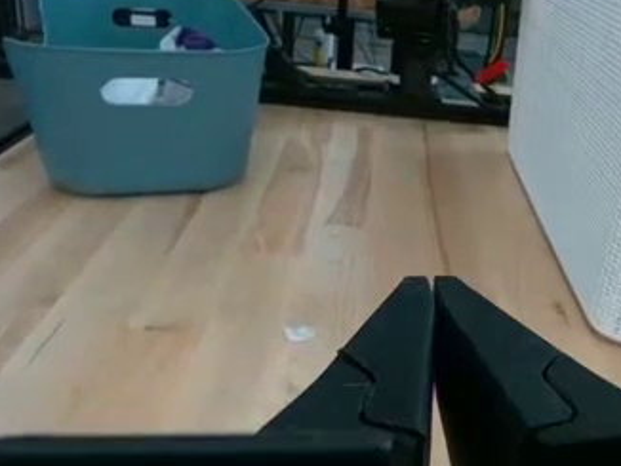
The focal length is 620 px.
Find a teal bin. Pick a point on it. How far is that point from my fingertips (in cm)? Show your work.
Where the fingertips would meet: at (445, 314), depth: about 10.9 cm
Teal bin: at (119, 149), depth: about 45.6 cm
Forward = object depth - fingertip depth = 45.6 - 10.9 = 34.7 cm
Right of the fingertips: about -20.7 cm
Down from the fingertips: about -6.3 cm
Total distance = sqrt(forward^2 + right^2 + down^2) = sqrt(34.7^2 + (-20.7)^2 + (-6.3)^2) = 40.9 cm
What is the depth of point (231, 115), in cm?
47.6
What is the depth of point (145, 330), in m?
0.34
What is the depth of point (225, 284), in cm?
38.7
